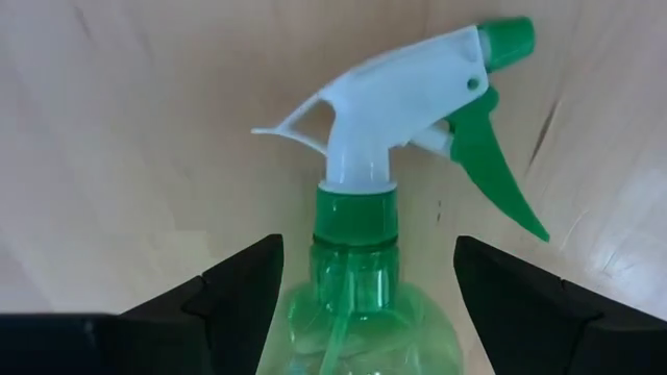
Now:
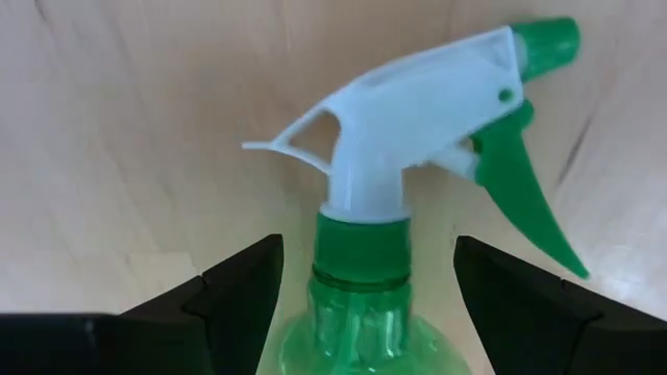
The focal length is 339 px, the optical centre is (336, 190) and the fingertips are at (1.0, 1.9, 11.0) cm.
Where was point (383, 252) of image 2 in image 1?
[372, 219]
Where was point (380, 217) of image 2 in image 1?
[370, 189]
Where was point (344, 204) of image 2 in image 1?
[339, 179]
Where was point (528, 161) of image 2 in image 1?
[496, 141]
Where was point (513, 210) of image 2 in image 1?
[485, 187]
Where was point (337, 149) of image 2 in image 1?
[332, 132]
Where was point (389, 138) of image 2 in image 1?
[375, 123]
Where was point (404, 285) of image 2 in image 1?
[392, 247]
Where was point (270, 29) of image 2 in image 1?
[273, 31]
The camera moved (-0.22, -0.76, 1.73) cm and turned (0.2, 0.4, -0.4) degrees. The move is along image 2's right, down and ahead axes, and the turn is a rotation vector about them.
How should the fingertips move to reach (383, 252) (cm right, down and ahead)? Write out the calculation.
Match in image 1: (372, 219)
Lens distortion: small
With the camera's turn undone = (372, 219) rotated by (-0.2, -0.4, 0.4) degrees = (369, 220)
Disparity in y = 220 - 252 = -32 px
Pixels from centre = 220 - 190 = 30 px
Depth = (focal length × move down - pixels from centre × move ahead) / disparity = (339 × (-0.76) - 30 × 1.73) / (-32) = (-257.64 - 51.9) / (-32) = -309.54 / (-32) = 9.7 cm
Right of the camera = (x - centre x) × depth / focal length = (383 - 336) × 9.7 / 339 = 1.3 cm
Down from the camera = (y - centre y) × depth / focal length = (252 - 190) × 9.7 / 339 = 1.8 cm
Offset = (right, down, depth) - fingertips = (1.3, 1.8, 9.7) - (1.0, 1.9, 11.0) = (0.3, -0.1, -1.3) cm
Would closing now pinch that exact spot? yes
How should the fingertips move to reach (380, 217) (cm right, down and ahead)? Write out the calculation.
Match in image 1: (370, 189)
Lens distortion: small
With the camera's turn undone = (370, 189) rotated by (-0.2, -0.4, 0.4) degrees = (368, 190)
Disparity in y = 190 - 217 = -27 px
Pixels from centre = 190 - 190 = 0 px
Depth = (focal length × move down - pixels from centre × move ahead) / disparity = (339 × (-0.76) - 0 × 1.73) / (-27) = (-257.64 - 0) / (-27) = -257.64 / (-27) = 9.5 cm
Right of the camera = (x - centre x) × depth / focal length = (380 - 336) × 9.5 / 339 = 1.2 cm
Down from the camera = (y - centre y) × depth / focal length = (217 - 190) × 9.5 / 339 = 0.8 cm
Offset = (right, down, depth) - fingertips = (1.2, 0.8, 9.5) - (1.0, 1.9, 11.0) = (0.2, -1.1, -1.5) cm
Would closing now pinch that exact spot? maybe
